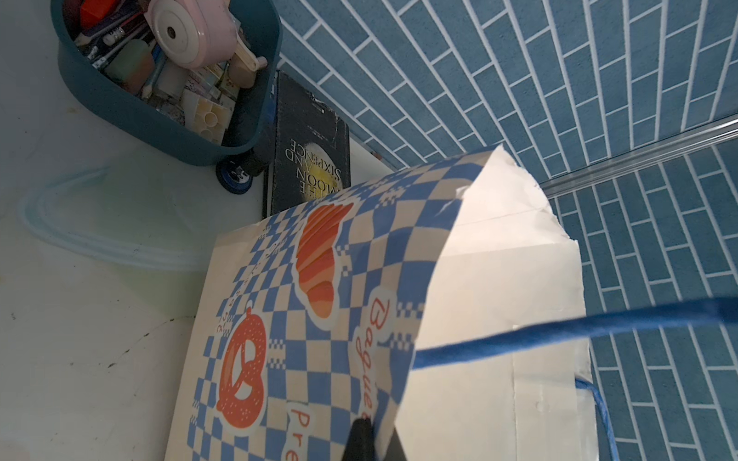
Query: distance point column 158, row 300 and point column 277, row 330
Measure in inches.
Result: approx. 8.2in
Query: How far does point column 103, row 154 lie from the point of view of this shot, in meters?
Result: approx. 0.283m
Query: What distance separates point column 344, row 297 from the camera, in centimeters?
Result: approx. 11.1cm
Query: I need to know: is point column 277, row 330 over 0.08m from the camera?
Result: yes
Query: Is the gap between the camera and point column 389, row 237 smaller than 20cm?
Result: yes
